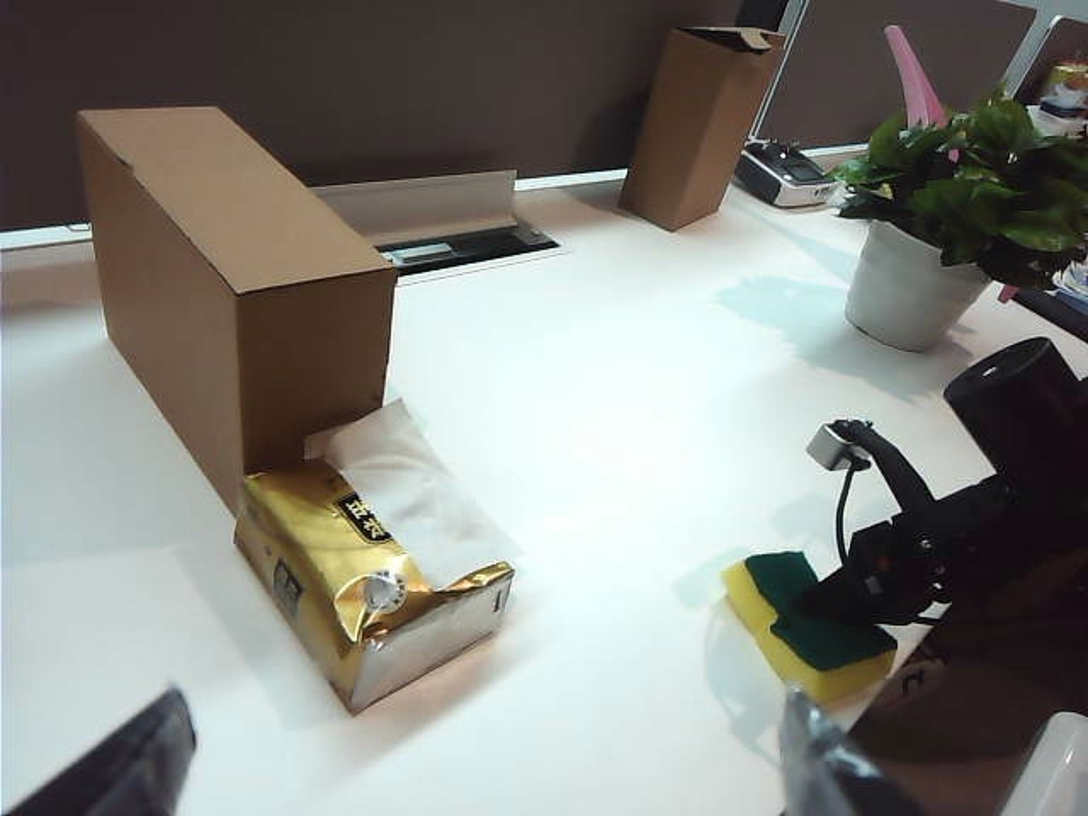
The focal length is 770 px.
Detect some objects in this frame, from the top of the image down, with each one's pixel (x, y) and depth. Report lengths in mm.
brown cardboard box: [709, 85]; 966 mm
pink plastic object: [923, 106]; 994 mm
black silver device: [777, 174]; 1266 mm
green potted plant: [968, 203]; 779 mm
white flower pot: [900, 294]; 897 mm
brown cardboard box: [254, 317]; 387 mm
gold tissue pack: [357, 600]; 391 mm

